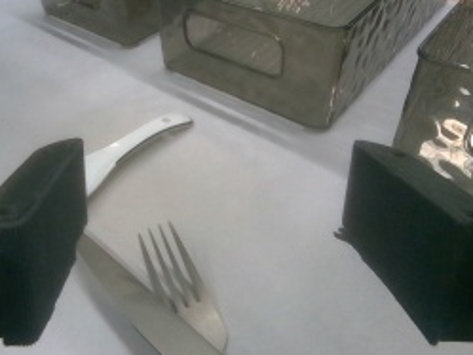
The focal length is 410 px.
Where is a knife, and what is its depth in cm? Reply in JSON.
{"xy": [183, 346], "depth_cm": 16.9}
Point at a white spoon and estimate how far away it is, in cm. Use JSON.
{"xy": [101, 160], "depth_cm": 27.3}
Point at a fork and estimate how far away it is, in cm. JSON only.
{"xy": [185, 297], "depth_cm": 19.6}
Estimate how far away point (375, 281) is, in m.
0.195
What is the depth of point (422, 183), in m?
0.077
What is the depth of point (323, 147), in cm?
26.7
